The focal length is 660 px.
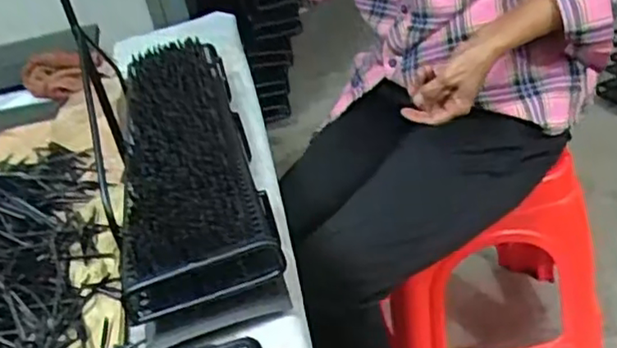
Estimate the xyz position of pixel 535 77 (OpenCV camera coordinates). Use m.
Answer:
(0.315, -0.134, 0.913)

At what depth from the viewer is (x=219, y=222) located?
61.1cm

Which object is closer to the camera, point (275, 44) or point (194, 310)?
point (194, 310)

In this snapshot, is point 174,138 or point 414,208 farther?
point 414,208

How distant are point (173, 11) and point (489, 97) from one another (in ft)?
5.406

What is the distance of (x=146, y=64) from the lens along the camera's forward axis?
101.2 centimetres

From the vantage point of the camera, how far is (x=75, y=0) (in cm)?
227.1

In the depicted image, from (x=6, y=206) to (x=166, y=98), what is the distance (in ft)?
0.809

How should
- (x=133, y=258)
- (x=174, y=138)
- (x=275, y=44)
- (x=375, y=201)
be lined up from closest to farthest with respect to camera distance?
(x=133, y=258) → (x=174, y=138) → (x=375, y=201) → (x=275, y=44)

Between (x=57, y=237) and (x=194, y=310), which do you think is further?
(x=57, y=237)

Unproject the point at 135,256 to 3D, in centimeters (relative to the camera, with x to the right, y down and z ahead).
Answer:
(-15.7, 7.5, 59.5)

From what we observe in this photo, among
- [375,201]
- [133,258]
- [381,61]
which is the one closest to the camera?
[133,258]

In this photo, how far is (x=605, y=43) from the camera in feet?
2.806

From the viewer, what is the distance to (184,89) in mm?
902

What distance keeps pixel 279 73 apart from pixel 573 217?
143.1 cm

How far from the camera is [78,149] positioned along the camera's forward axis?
1.030 m

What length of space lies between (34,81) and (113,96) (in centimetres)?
24.2

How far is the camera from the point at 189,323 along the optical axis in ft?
2.064

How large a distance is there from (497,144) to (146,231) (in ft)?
1.665

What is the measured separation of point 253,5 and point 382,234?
5.076ft

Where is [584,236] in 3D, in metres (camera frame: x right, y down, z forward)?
(0.447, 0.102, 1.064)

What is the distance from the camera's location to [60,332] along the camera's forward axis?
0.666m

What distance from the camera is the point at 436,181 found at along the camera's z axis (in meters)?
0.891
